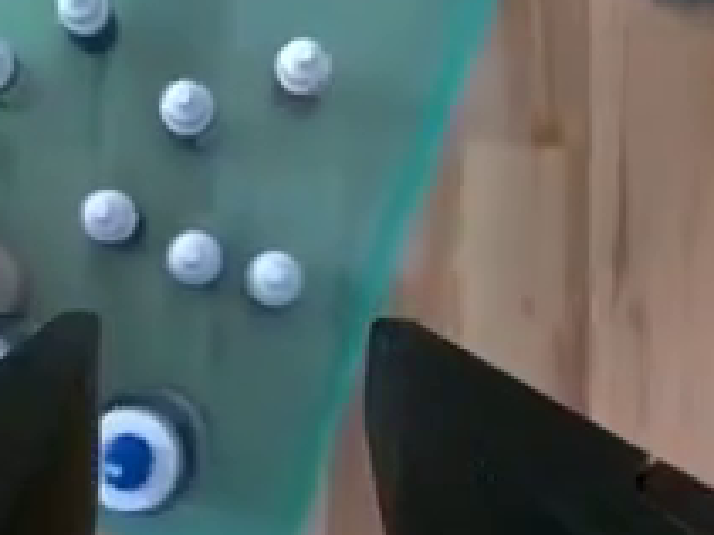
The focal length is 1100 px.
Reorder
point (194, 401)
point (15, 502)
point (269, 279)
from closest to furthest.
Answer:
1. point (15, 502)
2. point (269, 279)
3. point (194, 401)

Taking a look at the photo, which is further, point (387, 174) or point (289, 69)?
point (387, 174)

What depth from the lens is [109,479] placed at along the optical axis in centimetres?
29.3

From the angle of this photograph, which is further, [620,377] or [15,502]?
[620,377]

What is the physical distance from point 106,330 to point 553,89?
0.184 metres

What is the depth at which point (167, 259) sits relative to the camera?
15.62 inches

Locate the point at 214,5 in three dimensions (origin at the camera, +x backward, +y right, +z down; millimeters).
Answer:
(-407, -54, -99)

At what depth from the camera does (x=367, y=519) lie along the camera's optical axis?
1.288 ft

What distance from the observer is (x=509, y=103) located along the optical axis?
41.1 cm

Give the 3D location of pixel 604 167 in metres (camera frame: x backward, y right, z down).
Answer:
(-0.411, 0.085, -0.036)

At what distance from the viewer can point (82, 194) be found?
39.7cm

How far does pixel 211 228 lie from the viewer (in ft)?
1.309

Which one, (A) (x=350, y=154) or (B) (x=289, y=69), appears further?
(A) (x=350, y=154)

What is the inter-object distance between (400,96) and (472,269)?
68 mm

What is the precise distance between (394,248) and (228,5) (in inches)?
4.33

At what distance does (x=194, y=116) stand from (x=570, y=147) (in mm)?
137

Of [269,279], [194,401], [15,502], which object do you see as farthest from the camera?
[194,401]

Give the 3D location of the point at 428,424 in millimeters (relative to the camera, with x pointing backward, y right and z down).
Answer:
(-92, 5, 13)

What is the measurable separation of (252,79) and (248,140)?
0.023 meters

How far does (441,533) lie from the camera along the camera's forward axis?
0.092m

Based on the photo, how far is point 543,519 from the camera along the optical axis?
0.248 feet

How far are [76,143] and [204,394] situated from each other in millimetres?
104

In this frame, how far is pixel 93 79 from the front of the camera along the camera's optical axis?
40.1 cm
